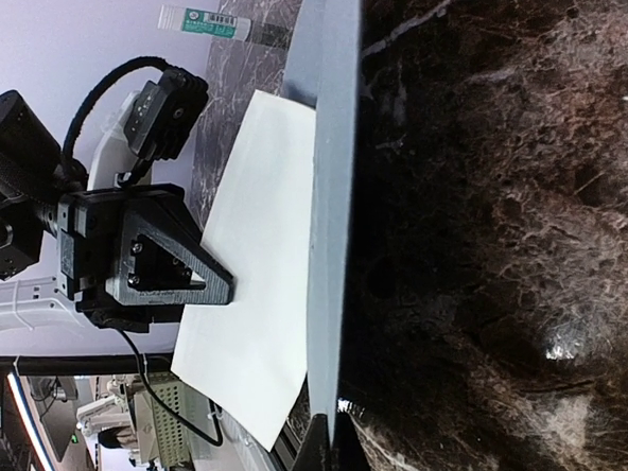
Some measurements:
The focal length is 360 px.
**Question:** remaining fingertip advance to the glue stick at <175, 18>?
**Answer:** 269 mm

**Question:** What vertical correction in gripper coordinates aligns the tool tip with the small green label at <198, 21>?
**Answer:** 151 mm up

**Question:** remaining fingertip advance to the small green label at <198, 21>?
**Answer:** 278 mm

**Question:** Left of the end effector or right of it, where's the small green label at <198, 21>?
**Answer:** left

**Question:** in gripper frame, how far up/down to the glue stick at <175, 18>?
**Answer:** 156 mm up

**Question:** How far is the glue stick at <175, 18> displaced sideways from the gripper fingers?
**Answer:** 143 mm to the left

